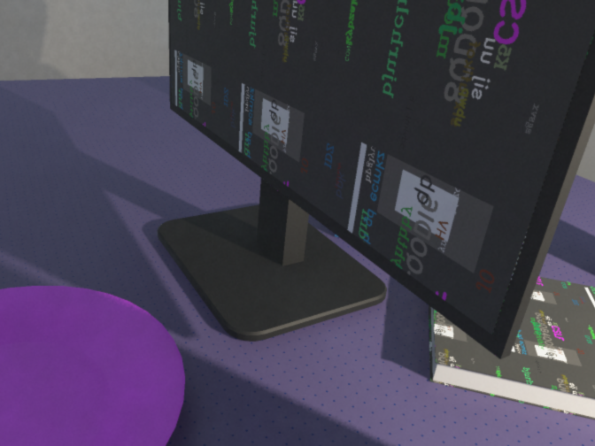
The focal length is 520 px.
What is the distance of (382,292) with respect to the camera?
0.49 meters

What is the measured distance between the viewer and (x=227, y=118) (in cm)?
54.6

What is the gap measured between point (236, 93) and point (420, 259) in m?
0.27

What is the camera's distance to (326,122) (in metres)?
0.40

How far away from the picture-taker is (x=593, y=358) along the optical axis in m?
0.42

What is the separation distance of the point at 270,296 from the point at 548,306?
25.1 centimetres

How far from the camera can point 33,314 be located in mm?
408

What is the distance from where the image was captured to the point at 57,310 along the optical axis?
41.4 cm

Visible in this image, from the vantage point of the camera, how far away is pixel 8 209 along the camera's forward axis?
58.8cm

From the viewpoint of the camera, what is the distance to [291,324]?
43.8 cm

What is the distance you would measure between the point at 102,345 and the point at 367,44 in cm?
29.3

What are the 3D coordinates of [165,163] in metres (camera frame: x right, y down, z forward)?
(-0.197, -0.089, 0.762)

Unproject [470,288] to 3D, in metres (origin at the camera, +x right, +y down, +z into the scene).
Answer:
(0.100, 0.038, 0.307)

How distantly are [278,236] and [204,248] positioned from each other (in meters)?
0.08
